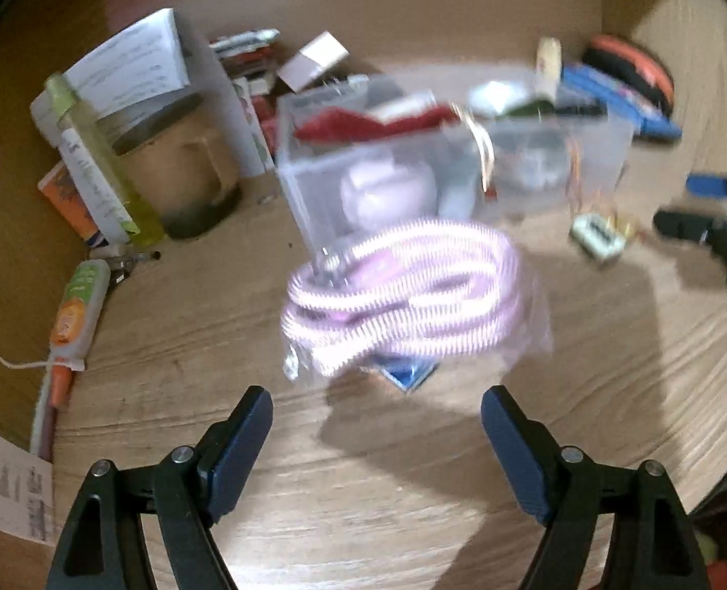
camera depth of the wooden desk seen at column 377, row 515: 11 centimeters
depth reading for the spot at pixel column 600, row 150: 16 centimeters
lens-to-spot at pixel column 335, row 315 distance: 14 centimeters
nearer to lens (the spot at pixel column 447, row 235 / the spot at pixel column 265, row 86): the spot at pixel column 447, row 235
